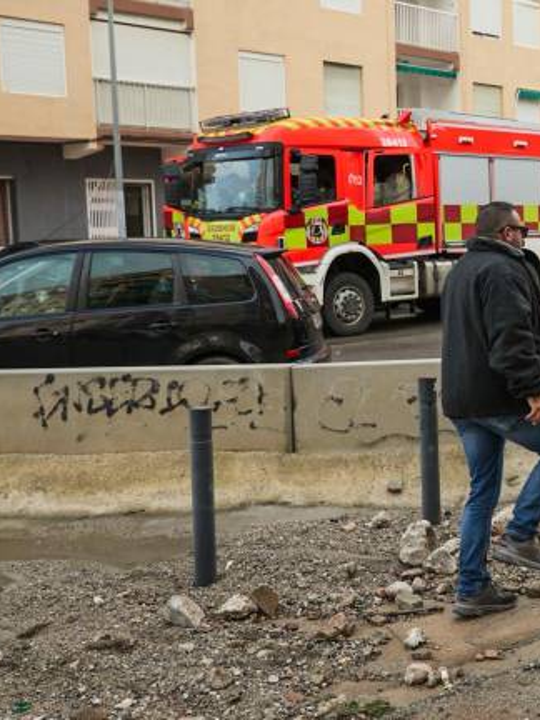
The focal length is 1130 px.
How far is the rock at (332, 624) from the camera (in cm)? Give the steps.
Edges: (315, 634), (353, 620)
Real span ≈ 17.3 cm
Apparent span = √((353 − 315)² + (634 − 620)²) = 40 px
Distance from the camera = focal length × real span ÷ apparent span = 1130 × 17.3 ÷ 40 = 488.7 cm
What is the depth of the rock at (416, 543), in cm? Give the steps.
Edges: (417, 520), (416, 567)
Real span ≈ 24.4 cm
Apparent span = √((417 − 416)² + (567 − 520)²) = 47 px
Distance from the camera = focal length × real span ÷ apparent span = 1130 × 24.4 ÷ 47 = 586.6 cm
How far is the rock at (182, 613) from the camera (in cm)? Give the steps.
Edges: (165, 614), (205, 614)
Real span ≈ 17.5 cm
Apparent span = 205 − 165 = 40 px
Distance from the camera = focal length × real span ÷ apparent span = 1130 × 17.5 ÷ 40 = 494.4 cm
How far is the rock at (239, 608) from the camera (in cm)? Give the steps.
Edges: (220, 616), (252, 599)
Real span ≈ 16.2 cm
Apparent span = √((252 − 220)² + (616 − 599)²) = 36 px
Distance from the camera = focal length × real span ÷ apparent span = 1130 × 16.2 ÷ 36 = 508.5 cm
